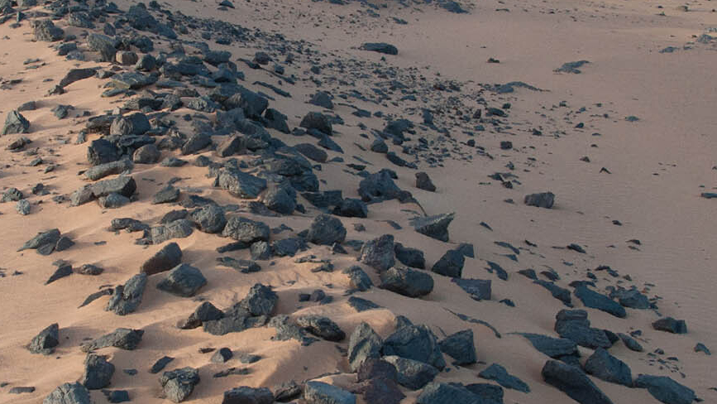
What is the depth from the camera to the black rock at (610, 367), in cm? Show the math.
Edge pixels: (582, 362), (632, 383)
True size parallel to the image plane ≈ 31.1 cm
Size in pixels = √((632 − 582)² + (383 − 362)²) = 54 px
Focal length ≈ 840 px
Depth = focal length × true size / size in pixels = 840 × 31.1 / 54 = 483.8 cm
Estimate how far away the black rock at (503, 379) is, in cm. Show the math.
Edge pixels: (480, 370), (529, 391)
True size parallel to the image plane ≈ 27.2 cm
Size in pixels = √((529 − 480)² + (391 − 370)²) = 53 px
Depth = focal length × true size / size in pixels = 840 × 27.2 / 53 = 431.1 cm
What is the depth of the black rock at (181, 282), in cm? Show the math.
Edge pixels: (156, 283), (206, 283)
True size parallel to the image plane ≈ 29.5 cm
Size in pixels = 206 − 156 = 50 px
Depth = focal length × true size / size in pixels = 840 × 29.5 / 50 = 495.6 cm
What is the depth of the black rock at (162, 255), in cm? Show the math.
Edge pixels: (141, 270), (181, 249)
True size parallel to the image plane ≈ 27.4 cm
Size in pixels = √((181 − 141)² + (270 − 249)²) = 45 px
Depth = focal length × true size / size in pixels = 840 × 27.4 / 45 = 511.5 cm
